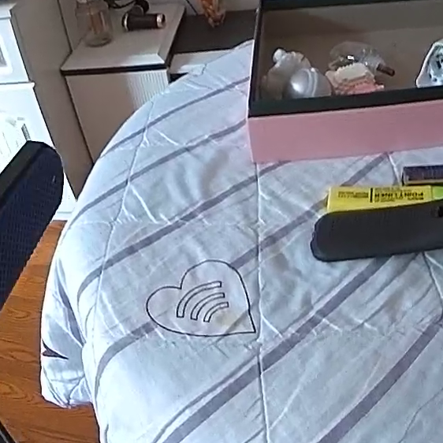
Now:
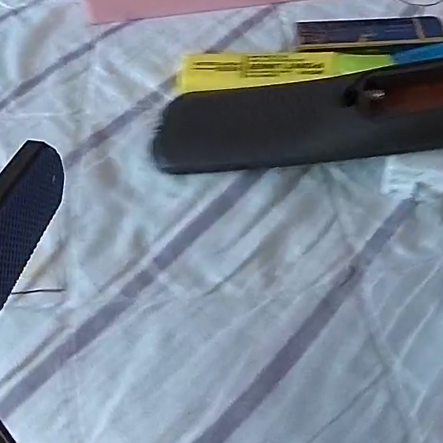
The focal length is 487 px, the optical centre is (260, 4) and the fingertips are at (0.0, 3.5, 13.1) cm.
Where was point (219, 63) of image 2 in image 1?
[354, 192]
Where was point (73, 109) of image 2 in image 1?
[249, 221]
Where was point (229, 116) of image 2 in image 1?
[362, 225]
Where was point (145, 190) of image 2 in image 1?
[307, 271]
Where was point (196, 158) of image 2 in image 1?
[342, 251]
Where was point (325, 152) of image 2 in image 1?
[425, 245]
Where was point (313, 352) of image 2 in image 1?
[419, 360]
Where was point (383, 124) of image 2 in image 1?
out of view
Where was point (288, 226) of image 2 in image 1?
[403, 290]
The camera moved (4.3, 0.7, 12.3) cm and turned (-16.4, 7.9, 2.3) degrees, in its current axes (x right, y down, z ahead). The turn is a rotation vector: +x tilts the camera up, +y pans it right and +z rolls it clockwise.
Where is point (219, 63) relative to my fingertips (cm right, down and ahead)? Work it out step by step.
Same point in image 1: (354, 192)
Lens distortion: too large to triangulate
Estimated depth ≈ 23.3 cm
Right of the camera = (x - centre x) · depth / focal length = (219 - 260) · 23.3 / 487 = -2.0 cm
Down from the camera = (y - centre y) · depth / focal length = (63 - 4) · 23.3 / 487 = 2.8 cm
From the fingertips = (right, down, depth) - fingertips = (-2.0, 2.8, 23.3) - (0.0, 3.5, 13.1) = (-2.0, -0.7, 10.2) cm
Between the fingers? no
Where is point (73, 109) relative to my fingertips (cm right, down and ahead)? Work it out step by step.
Same point in image 1: (249, 221)
Lens distortion: too large to triangulate
Estimated depth ≈ 22.7 cm
Right of the camera ≈ -9.3 cm
Down from the camera ≈ 5.3 cm
From the fingertips = (right, down, depth) - fingertips = (-9.3, 5.3, 22.7) - (0.0, 3.5, 13.1) = (-9.3, 1.8, 9.6) cm
Between the fingers? no
